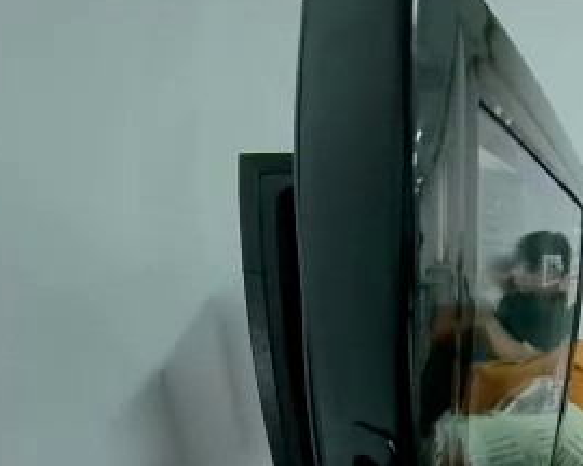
point (184, 395) depth (from camera) = 769 mm.
point (210, 136) depth estimate = 820 mm.
point (169, 417) camera depth = 745 mm.
distance point (234, 70) to point (277, 231) = 649 mm.
farther from camera (point (145, 257) vs point (277, 231)) = Point (145, 257).
depth at point (160, 162) = 815 mm.
